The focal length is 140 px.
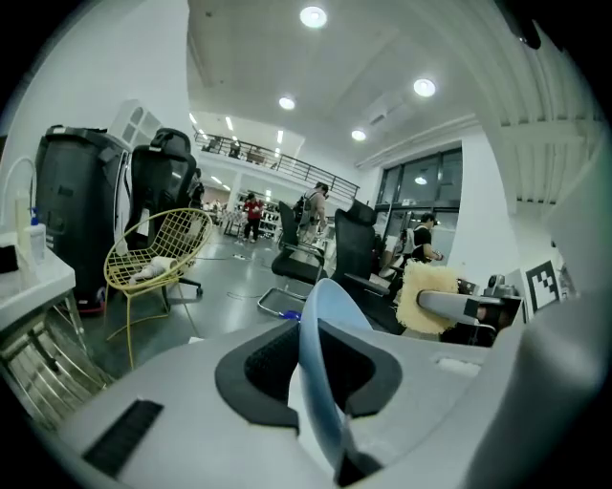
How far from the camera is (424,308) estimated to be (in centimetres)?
15.1

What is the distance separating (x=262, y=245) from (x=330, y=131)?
562.1cm

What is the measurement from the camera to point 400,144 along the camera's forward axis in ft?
12.682

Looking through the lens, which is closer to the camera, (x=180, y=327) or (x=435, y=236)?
(x=180, y=327)

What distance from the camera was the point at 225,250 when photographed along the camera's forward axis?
257.8cm

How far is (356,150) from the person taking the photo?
18.980 ft

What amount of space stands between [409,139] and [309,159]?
159.36 inches

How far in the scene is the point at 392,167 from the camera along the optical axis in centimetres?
498.1

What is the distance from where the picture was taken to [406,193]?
4292 millimetres

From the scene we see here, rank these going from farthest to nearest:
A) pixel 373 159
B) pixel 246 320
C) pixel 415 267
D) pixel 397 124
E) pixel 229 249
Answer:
1. pixel 373 159
2. pixel 397 124
3. pixel 229 249
4. pixel 246 320
5. pixel 415 267

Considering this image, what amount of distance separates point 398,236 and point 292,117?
623.8 cm

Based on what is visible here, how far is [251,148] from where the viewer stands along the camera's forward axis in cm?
531.1

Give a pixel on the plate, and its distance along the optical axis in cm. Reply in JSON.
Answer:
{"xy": [320, 372], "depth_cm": 7.0}

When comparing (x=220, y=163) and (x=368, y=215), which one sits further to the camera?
(x=220, y=163)

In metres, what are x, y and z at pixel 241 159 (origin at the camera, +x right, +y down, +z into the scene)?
(-2.616, -3.579, 5.132)

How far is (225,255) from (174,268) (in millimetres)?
2181

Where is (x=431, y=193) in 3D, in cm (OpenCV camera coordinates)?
(380.2, -158.9, 339.6)

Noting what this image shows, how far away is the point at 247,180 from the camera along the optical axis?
5.520 metres
